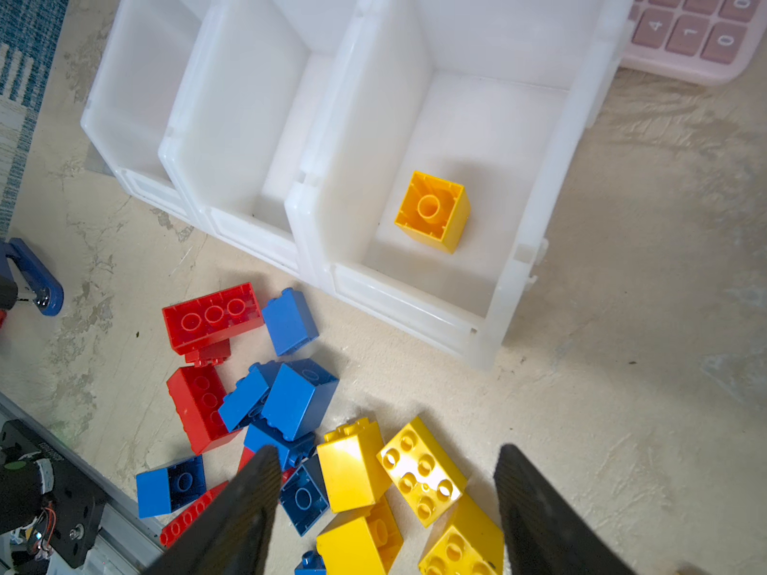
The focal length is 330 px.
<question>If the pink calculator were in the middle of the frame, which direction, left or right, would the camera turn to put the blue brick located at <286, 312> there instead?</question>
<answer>Left</answer>
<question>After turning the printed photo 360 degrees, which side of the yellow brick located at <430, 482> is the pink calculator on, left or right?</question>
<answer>Right</answer>
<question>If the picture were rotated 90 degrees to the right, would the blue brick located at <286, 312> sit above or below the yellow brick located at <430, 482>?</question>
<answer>Above</answer>
